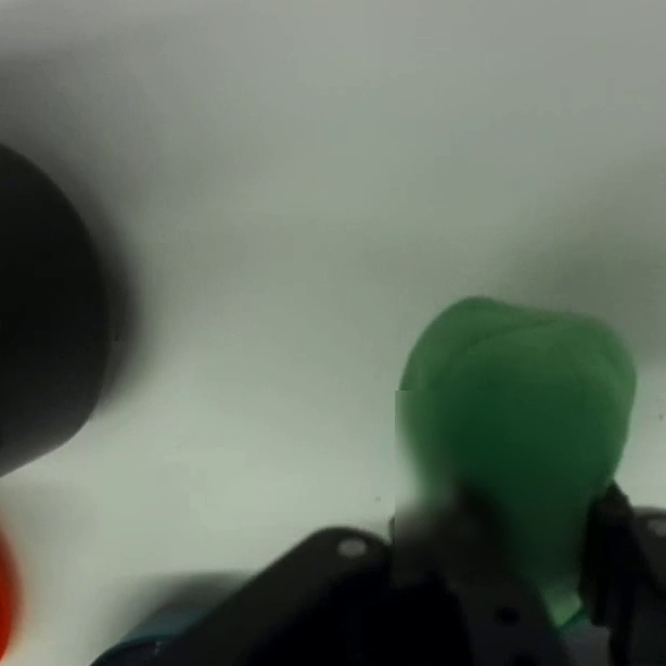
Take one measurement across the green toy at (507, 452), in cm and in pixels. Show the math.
Real size ≈ 4.4 cm
Edge pixels: (398, 422), (612, 481)
Apparent size = √((612 − 398)² + (481 − 422)²) = 222 px
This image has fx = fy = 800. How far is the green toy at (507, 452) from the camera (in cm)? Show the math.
Depth = focal length × real size / apparent size = 800 × 4.4 / 222 = 15.9 cm
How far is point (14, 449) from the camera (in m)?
0.229
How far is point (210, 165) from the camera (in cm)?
24.7
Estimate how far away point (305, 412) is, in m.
0.261
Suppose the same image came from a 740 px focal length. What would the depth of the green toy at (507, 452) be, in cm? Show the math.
Depth = focal length × real size / apparent size = 740 × 4.4 / 222 = 14.7 cm
